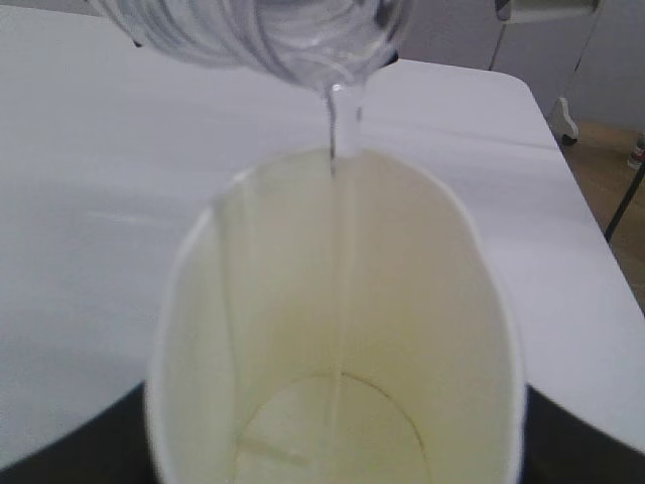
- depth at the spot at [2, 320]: 22 centimetres
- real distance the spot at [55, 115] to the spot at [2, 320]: 19 centimetres
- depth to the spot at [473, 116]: 43 centimetres
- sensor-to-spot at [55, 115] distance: 36 centimetres
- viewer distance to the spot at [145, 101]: 39 centimetres
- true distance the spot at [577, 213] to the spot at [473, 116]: 14 centimetres
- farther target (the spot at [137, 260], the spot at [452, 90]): The spot at [452, 90]
